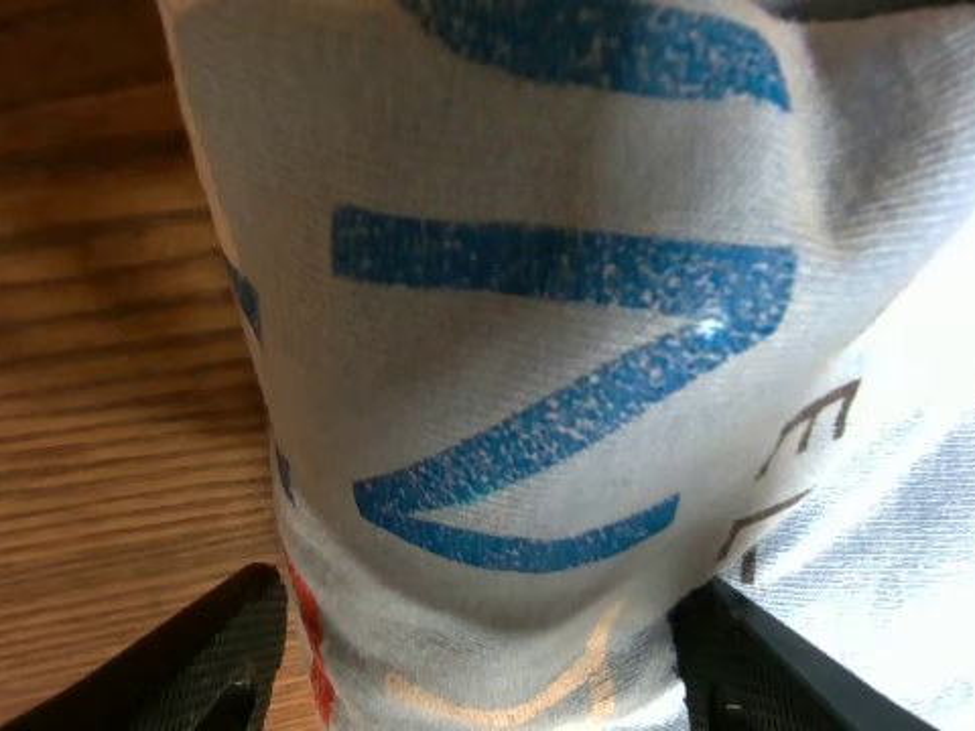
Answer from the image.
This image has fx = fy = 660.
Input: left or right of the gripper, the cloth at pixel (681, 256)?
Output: My answer: right.
